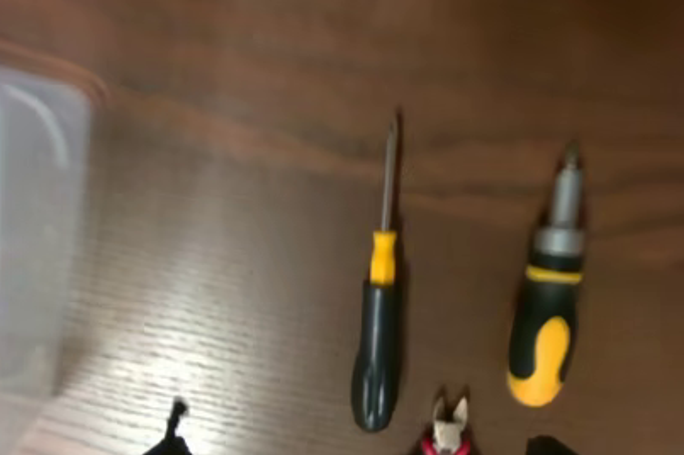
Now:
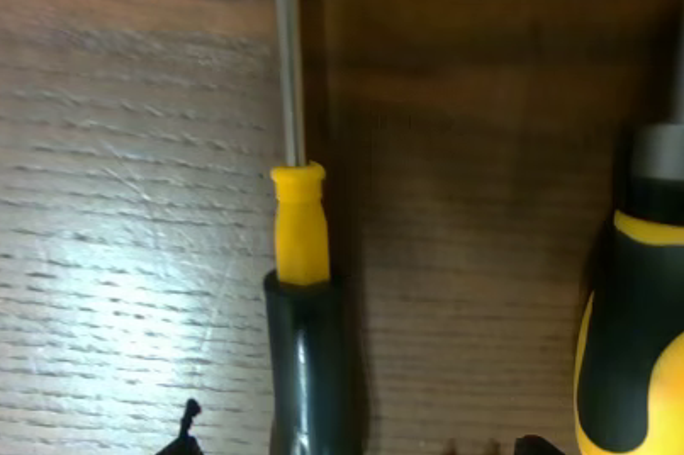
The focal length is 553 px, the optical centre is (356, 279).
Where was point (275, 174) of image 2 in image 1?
[375, 233]
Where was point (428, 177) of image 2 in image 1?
[441, 242]
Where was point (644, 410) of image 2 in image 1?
[533, 355]
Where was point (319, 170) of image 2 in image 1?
[394, 233]
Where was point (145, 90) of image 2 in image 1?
[320, 194]
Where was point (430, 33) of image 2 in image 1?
[446, 180]
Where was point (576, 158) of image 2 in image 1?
[510, 239]
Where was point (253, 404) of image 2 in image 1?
[343, 350]
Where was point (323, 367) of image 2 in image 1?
[386, 326]
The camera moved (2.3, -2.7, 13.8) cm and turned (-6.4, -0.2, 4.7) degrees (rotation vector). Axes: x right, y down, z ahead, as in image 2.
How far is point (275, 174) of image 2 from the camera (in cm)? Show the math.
Match in image 1: (375, 233)
Lens distortion: small
Without the rotation = (375, 233) rotated by (6.4, 0.2, -4.7) degrees = (371, 168)
Parallax in x = 371 - 275 = 96 px
Pixels from centre = 371 - 356 = 15 px
Depth = (focal length * move right - pixels from centre * move ahead) / parallax = (553 * 2.3 - 15 * 13.8) / 96 = (1271.9 - 207) / 96 = 1064.9 / 96 = 11.1 cm
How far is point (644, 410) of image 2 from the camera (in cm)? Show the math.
Match in image 1: (533, 355)
Lens distortion: small
Without the rotation = (533, 355) rotated by (6.4, 0.2, -4.7) degrees = (537, 278)
Parallax in y = 278 - 410 = -132 px
Pixels from centre = 278 - 279 = -1 px
Depth = (focal length * move down - pixels from centre * move ahead) / parallax = (553 * (-2.7) - (-1) * 13.8) / (-132) = (-1493.1 - (-13.8)) / (-132) = -1479.3 / (-132) = 11.2 cm
